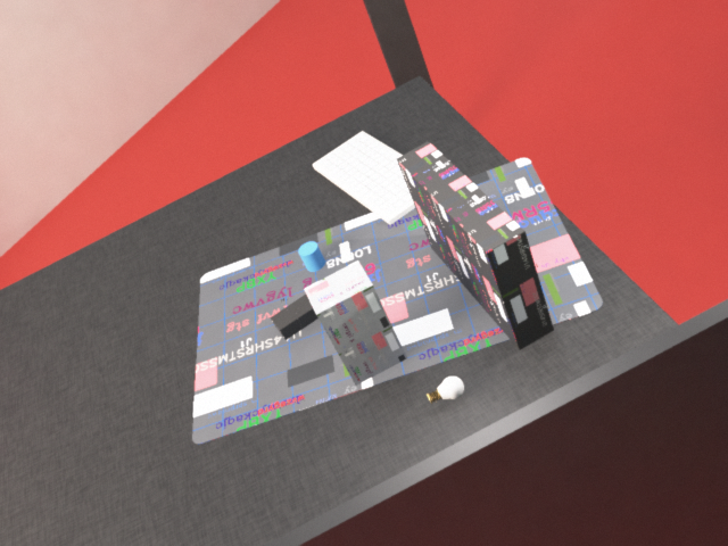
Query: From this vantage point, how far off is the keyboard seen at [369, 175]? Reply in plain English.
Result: About 1.60 metres.
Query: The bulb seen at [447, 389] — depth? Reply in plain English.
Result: The bulb seen at [447, 389] sits about 1.14 metres away.
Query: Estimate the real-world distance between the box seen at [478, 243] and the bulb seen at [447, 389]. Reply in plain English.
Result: That's roughly 0.21 metres.
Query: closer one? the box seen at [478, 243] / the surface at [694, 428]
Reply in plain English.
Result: The surface at [694, 428] is nearer.
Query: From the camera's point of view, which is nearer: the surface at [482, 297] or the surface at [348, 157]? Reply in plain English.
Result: The surface at [482, 297], I think.
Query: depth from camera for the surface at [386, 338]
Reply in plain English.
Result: That's 1.21 metres.
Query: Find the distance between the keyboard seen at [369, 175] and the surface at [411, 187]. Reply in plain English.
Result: Around 0.32 metres.
